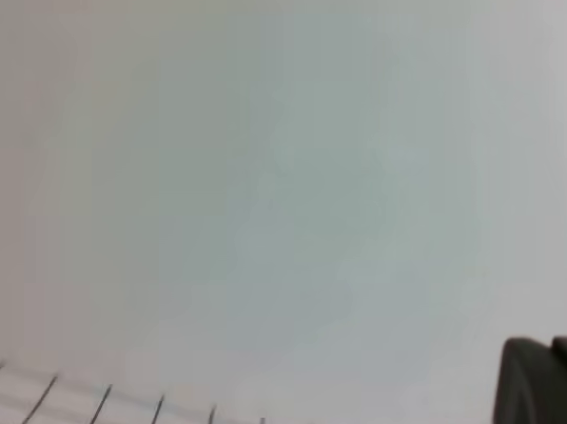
Q: Report the point-to-point distance between pixel column 392, row 112 and the grid lines seen at column 115, row 415.
A: 34.0cm
Q: Looking at this photo, what's the depth of pixel column 519, row 52?
A: 48.9cm
Q: What's the camera depth reading for pixel column 4, row 51?
A: 51.2cm
Q: How far off is pixel column 17, row 109 from pixel column 4, row 51?
A: 4.6cm
Q: Looking at this photo, what's the depth of pixel column 193, row 172?
A: 53.2cm
Q: distance from camera to the grid lines seen at column 115, row 415?
A: 53.8cm
